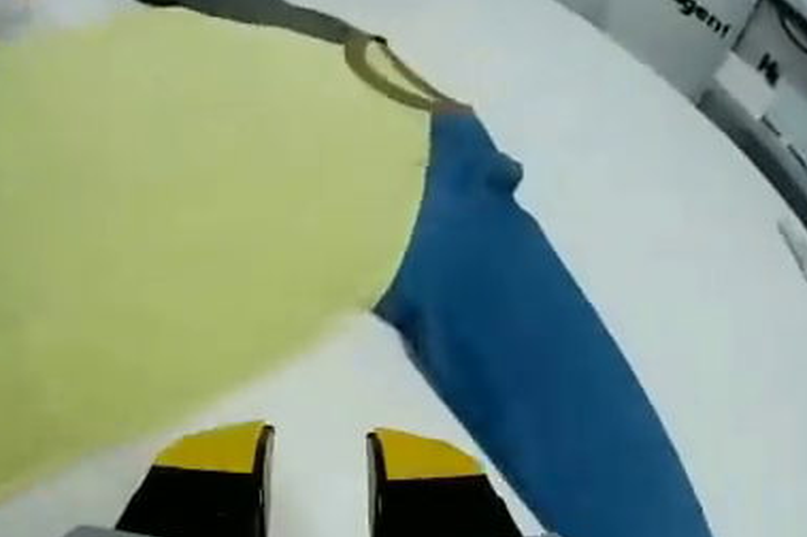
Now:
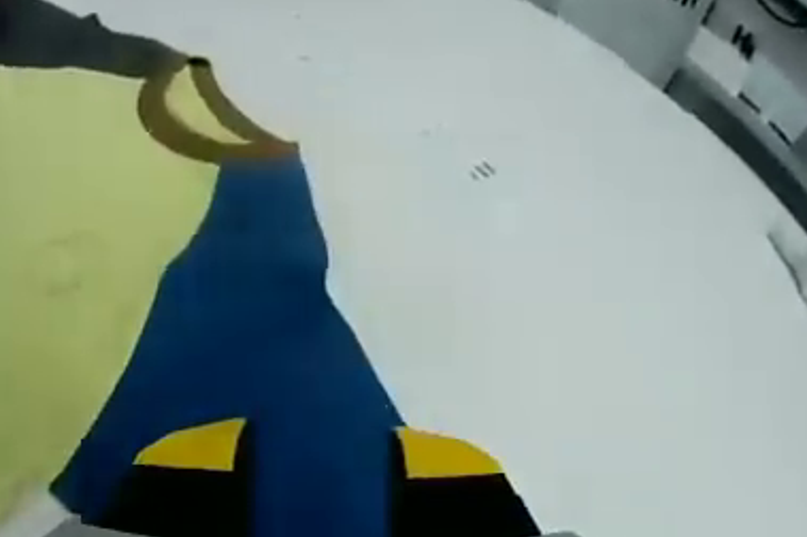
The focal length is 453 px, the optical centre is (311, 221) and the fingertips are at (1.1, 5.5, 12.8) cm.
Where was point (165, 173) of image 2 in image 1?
[391, 113]
